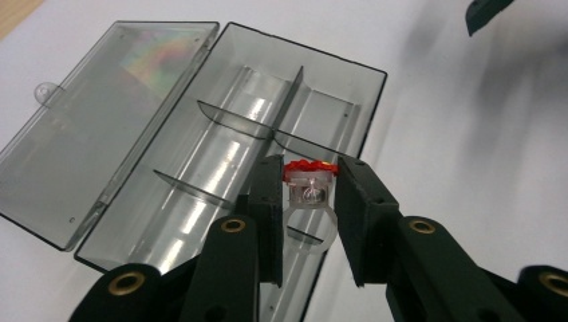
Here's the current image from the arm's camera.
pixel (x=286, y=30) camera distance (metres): 0.273
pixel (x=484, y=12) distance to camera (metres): 0.196
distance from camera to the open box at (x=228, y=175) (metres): 0.215
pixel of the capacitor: Not in this picture.
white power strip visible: No.
